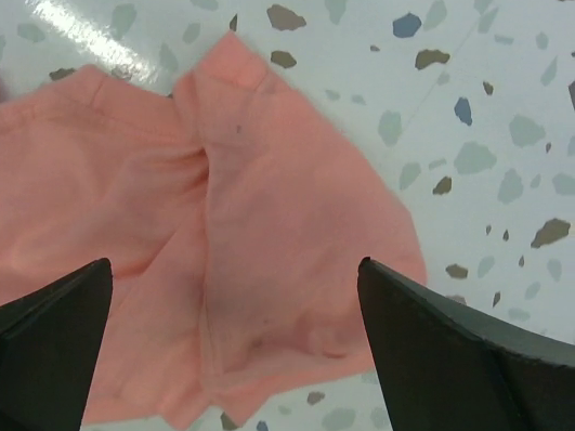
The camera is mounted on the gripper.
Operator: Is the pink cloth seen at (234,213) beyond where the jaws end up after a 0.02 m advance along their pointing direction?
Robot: yes
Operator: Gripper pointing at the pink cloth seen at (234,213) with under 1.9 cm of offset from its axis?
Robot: no
